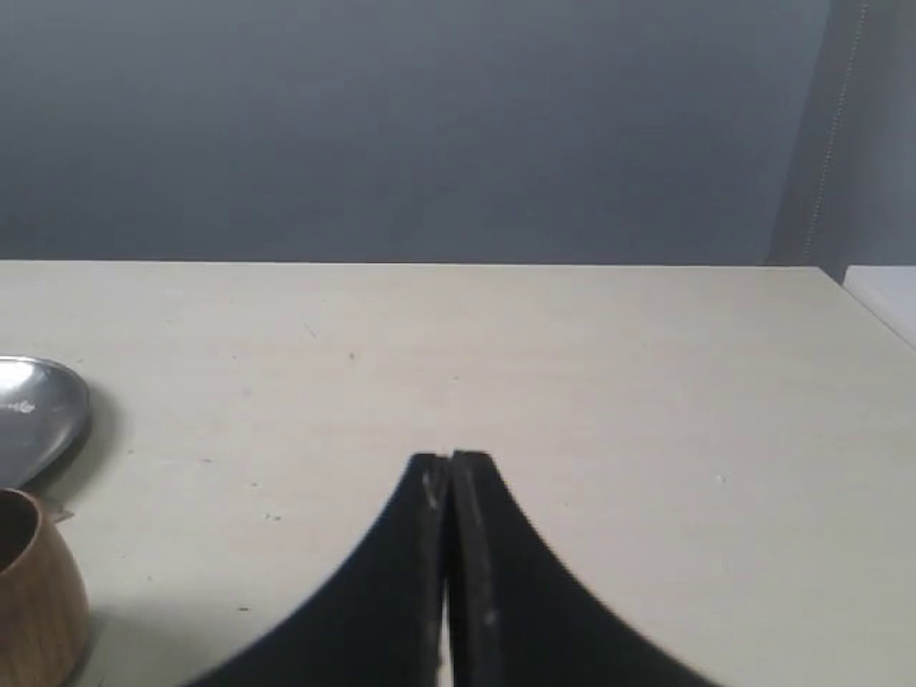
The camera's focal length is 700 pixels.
* **EE-frame vertical error the brown cup at <43, 593> (m; use signs: + is down):** 0.122
* **required lateral move for the brown cup at <43, 593>:** left
* **the brown cup at <43, 593> along-axis offset from fingertips (m):** 0.117
